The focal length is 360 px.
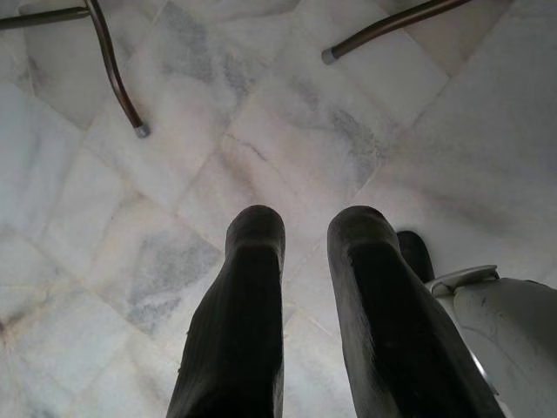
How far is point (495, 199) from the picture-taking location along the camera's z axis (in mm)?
550

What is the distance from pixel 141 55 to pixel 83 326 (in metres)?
0.543

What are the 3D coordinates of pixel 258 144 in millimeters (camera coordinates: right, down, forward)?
(-41, -111, 624)

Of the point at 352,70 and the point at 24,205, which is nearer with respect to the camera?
the point at 352,70

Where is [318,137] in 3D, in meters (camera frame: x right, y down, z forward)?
(0.062, -0.120, 0.603)

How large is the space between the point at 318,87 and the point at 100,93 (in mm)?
421

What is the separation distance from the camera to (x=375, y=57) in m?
0.581

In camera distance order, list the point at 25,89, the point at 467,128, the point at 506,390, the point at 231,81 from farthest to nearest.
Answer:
the point at 25,89, the point at 231,81, the point at 467,128, the point at 506,390

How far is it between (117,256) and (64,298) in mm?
153

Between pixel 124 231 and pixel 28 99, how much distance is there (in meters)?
0.350

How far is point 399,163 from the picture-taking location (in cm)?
57.8

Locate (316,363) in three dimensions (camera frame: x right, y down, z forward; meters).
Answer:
(0.060, 0.267, 0.609)

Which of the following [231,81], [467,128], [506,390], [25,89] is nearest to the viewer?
[506,390]

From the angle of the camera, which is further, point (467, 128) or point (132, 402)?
point (132, 402)

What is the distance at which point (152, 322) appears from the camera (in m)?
0.672

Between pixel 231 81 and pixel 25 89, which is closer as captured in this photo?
pixel 231 81

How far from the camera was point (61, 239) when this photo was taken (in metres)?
0.715

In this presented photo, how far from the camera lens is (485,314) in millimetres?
244

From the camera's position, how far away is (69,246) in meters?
0.712

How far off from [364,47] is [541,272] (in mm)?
448

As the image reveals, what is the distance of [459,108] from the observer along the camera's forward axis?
21.99 inches

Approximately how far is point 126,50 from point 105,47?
0.109 m

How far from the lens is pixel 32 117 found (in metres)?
0.726
